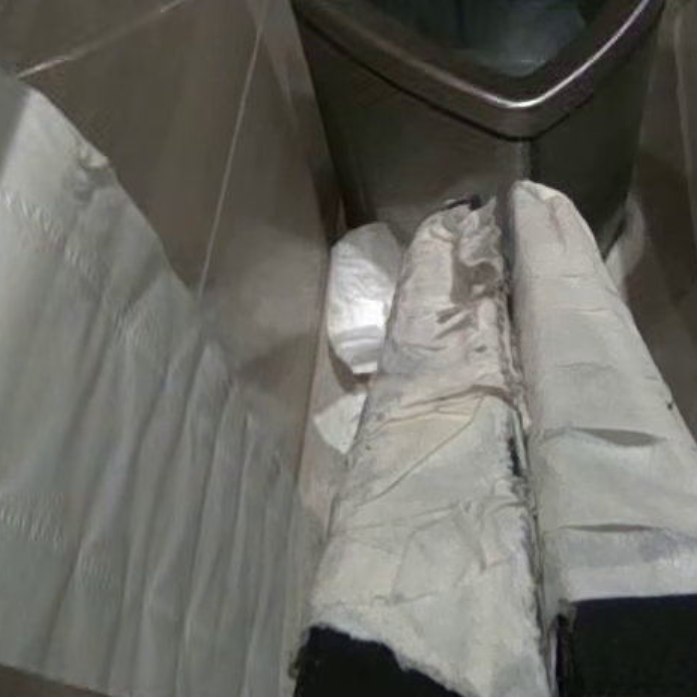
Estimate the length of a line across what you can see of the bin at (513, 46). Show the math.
Real size ≈ 22.7 cm
Edge pixels: (300, 28), (650, 58)
Apparent size = √((650 - 300)² + (58 - 28)²) = 351 px
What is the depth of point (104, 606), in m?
0.22
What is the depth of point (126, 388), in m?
0.23
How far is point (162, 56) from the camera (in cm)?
48.5
